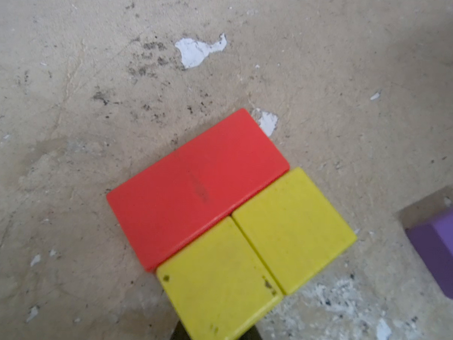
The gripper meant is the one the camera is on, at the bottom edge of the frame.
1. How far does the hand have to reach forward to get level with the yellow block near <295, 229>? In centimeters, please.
0.7 centimetres more.
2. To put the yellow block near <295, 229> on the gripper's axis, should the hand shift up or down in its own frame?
Shift up.
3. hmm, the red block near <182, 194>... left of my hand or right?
Left for the red block near <182, 194>.
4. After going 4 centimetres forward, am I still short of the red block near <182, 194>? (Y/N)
N.
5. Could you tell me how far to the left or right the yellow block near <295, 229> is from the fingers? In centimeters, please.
Roughly 2.7 centimetres to the right.
